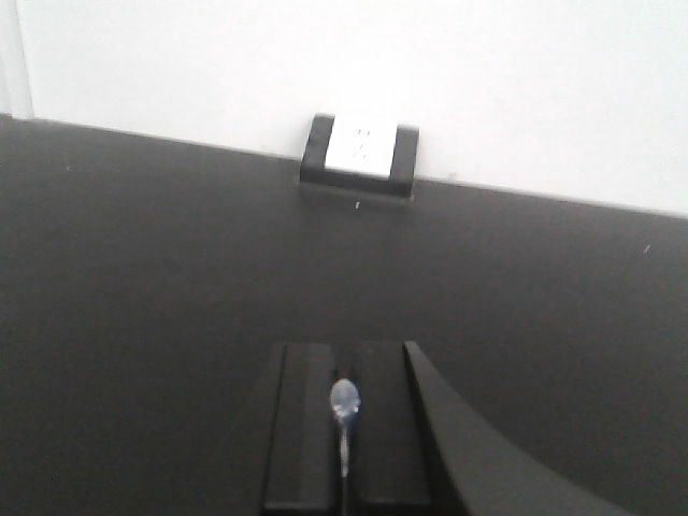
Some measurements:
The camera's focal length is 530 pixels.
<question>Distance of point <312, 338> from camera < 1 meter? Write 1 for yes and 0 for no.</question>
<answer>1</answer>
<question>Distance between point <309, 500> and the white wall socket at <360, 148> please</question>
<answer>The vector from point <309, 500> to the white wall socket at <360, 148> has a length of 0.644 meters.</answer>
<question>Estimate how far from the lens the white wall socket at <360, 148> is.</question>
<answer>The camera is separated from the white wall socket at <360, 148> by 0.697 meters.</answer>
<question>Say whether point <43, 209> sits closer to the lens than point <45, 88> does. Write 1 for yes and 0 for no.</question>
<answer>1</answer>
<question>From this vantage point, how far off is point <267, 482>?</question>
<answer>From where the picture was taken, point <267, 482> is about 0.074 meters away.</answer>
